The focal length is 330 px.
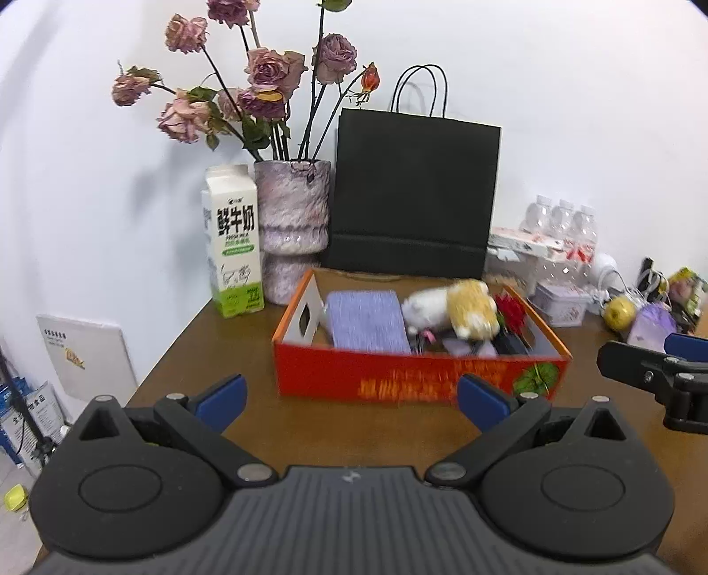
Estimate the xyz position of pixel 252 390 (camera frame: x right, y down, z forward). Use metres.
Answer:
(-0.113, 0.110, 0.355)

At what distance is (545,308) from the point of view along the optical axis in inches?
21.40

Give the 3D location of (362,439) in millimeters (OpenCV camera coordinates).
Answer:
(10, 140, 298)

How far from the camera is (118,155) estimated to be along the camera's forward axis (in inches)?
21.86

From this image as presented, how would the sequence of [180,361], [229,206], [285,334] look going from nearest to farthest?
[285,334] < [180,361] < [229,206]

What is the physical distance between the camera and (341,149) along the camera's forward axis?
1.539ft

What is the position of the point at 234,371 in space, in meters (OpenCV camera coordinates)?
(-0.145, 0.095, 0.383)

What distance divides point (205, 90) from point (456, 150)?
1.301ft

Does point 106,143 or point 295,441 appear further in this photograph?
point 106,143

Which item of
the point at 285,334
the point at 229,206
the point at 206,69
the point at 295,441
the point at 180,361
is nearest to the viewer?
the point at 295,441

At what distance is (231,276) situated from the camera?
489 mm

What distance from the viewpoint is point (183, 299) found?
2.255 ft

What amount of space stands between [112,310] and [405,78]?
87.3cm

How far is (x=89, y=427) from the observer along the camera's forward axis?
6.5 cm

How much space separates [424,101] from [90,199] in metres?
0.779

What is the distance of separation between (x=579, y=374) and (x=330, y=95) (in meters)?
0.628

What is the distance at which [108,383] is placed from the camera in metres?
0.790

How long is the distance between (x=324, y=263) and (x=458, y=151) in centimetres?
28.5

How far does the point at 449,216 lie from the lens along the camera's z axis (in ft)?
1.630

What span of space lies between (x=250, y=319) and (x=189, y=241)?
10.66 inches

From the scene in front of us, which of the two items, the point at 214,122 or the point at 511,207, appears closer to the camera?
the point at 214,122

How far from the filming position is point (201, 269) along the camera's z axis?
65.9cm

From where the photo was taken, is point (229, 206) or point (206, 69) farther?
point (206, 69)
